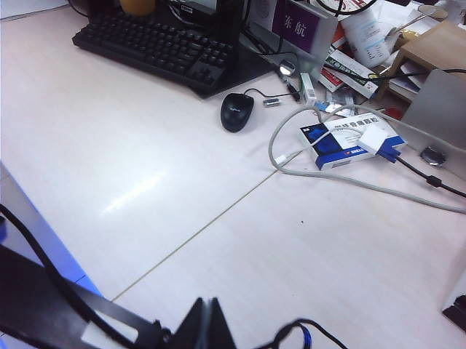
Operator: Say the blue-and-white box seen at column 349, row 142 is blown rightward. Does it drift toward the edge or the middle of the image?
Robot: the edge
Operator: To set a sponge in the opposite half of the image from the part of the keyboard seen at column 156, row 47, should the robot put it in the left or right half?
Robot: right
